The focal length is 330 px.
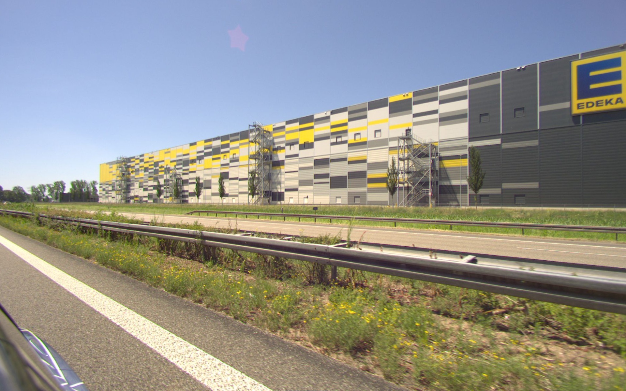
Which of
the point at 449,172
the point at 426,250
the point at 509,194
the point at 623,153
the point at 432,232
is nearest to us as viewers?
the point at 426,250

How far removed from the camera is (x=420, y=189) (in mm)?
78168

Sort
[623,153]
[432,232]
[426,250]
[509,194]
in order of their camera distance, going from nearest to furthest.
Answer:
[426,250] < [432,232] < [623,153] < [509,194]

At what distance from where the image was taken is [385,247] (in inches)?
451

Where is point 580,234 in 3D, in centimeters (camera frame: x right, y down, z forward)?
(1645, 233, 1963)

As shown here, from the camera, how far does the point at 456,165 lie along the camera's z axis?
73.0 m

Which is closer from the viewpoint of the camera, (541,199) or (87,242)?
(87,242)

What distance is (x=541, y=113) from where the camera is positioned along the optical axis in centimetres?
6307

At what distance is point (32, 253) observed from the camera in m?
9.10

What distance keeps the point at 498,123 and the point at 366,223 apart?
53504 mm

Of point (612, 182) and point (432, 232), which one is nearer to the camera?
point (432, 232)

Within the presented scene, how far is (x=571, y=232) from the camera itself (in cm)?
1998

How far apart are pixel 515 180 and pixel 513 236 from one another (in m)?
56.1

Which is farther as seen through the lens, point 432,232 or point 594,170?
point 594,170

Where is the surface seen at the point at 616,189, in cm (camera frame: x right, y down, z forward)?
(5282, -81, 5569)

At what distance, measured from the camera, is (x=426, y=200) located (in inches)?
3043

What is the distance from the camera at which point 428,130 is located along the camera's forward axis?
77.7 metres

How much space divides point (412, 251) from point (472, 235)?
10386 millimetres

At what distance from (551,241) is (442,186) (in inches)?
2445

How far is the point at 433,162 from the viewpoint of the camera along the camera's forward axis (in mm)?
76510

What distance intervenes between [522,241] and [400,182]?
63.6 meters

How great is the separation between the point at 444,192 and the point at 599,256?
68158 mm

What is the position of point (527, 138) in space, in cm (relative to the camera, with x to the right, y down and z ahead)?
(4334, -1067, 6438)
